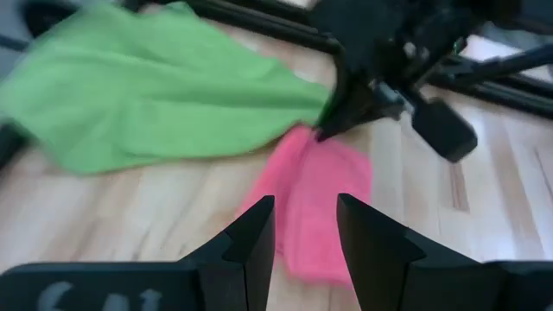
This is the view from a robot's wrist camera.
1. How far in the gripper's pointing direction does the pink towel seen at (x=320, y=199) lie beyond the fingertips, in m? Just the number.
0.148
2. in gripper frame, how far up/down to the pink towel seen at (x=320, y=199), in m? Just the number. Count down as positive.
0.076
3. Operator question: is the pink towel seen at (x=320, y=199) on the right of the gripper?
yep
